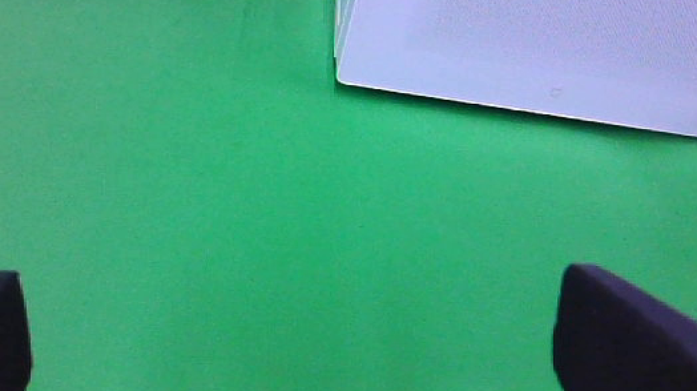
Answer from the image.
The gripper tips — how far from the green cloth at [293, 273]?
11.9 inches
